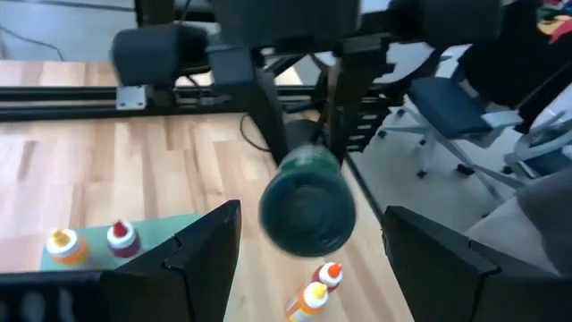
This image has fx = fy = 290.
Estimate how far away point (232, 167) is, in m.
0.559
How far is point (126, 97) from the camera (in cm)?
57.5
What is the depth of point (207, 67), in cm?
16.8
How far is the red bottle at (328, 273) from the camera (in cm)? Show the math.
True size ≈ 3.2 cm
Endpoints: (318, 267), (340, 281)
Apparent size = √((340 - 318)² + (281 - 267)²) = 26 px
Depth = focal length · true size / apparent size = 290 · 3.2 / 26 = 35.7 cm
